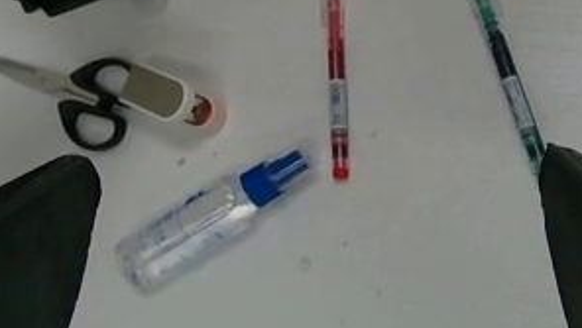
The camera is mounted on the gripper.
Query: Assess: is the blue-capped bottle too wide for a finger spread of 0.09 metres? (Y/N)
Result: N
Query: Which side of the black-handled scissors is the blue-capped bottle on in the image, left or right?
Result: right
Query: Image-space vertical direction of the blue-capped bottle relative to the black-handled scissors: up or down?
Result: down
